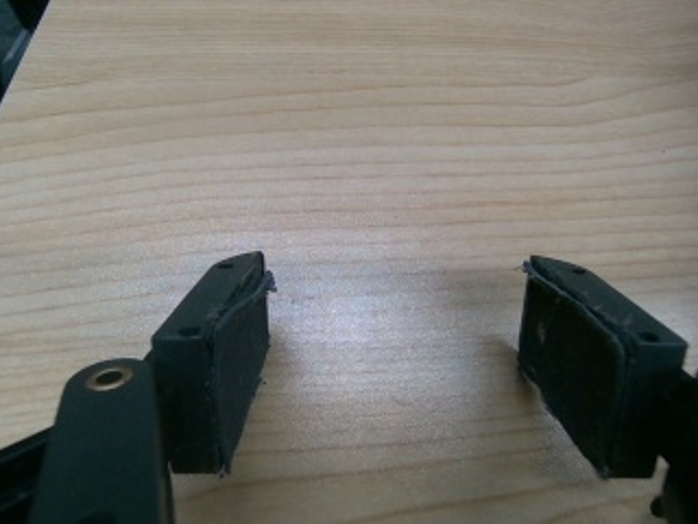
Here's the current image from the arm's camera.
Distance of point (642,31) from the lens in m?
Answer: 0.178 metres.
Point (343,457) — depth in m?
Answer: 0.104 metres.
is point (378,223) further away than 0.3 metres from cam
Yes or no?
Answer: No.
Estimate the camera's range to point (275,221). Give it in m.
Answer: 0.132 metres.
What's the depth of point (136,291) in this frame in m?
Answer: 0.121 metres.
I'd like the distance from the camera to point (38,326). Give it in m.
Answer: 0.116 metres.
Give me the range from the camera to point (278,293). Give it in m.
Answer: 0.122 metres.
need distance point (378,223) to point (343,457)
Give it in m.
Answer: 0.062 metres.
